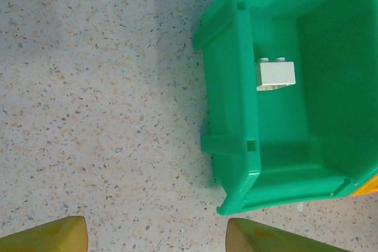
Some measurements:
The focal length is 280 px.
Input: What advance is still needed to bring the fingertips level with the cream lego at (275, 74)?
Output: 6.3 inches
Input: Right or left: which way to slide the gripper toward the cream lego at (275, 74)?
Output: right
